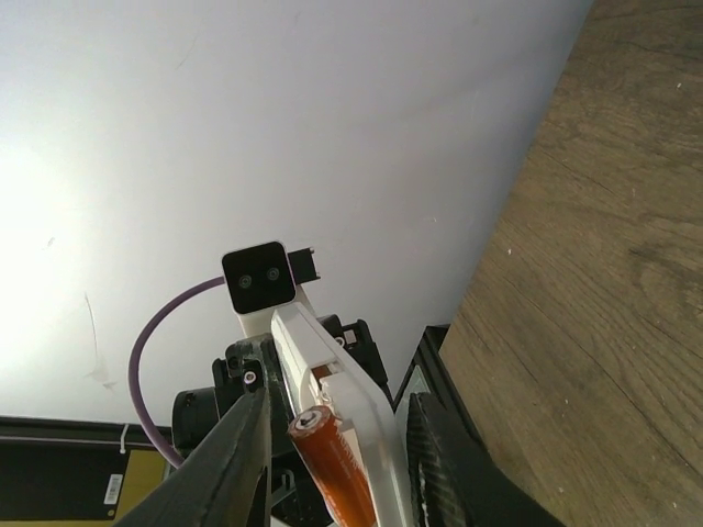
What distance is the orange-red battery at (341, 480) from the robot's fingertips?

14 millimeters from the fingertips.

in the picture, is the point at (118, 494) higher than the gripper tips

No.

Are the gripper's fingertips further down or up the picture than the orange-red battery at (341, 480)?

In the picture, the gripper's fingertips appear further up.

